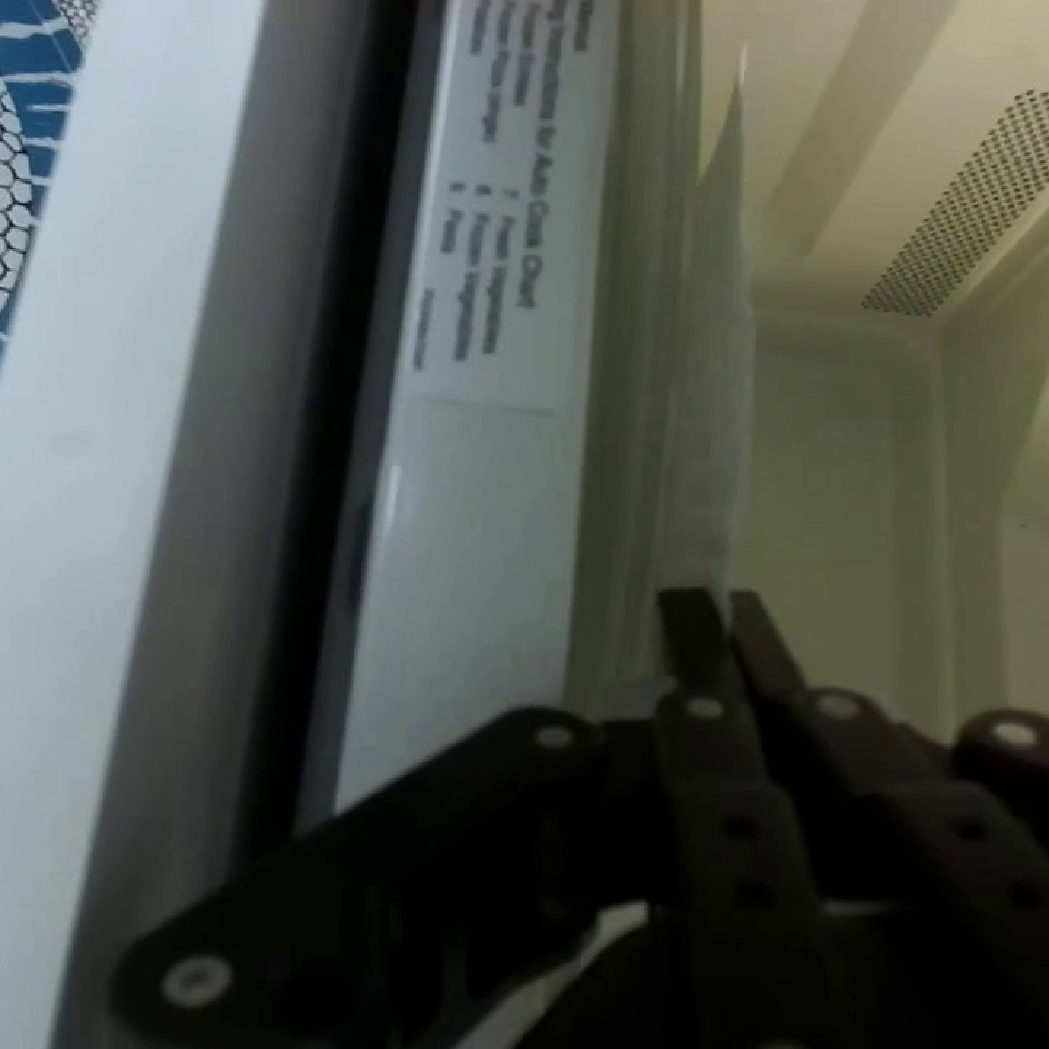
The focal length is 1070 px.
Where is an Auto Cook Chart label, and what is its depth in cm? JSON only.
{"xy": [516, 191], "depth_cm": 17.4}
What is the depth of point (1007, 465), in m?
0.433
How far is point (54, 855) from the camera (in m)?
0.096
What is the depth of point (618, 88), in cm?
18.6
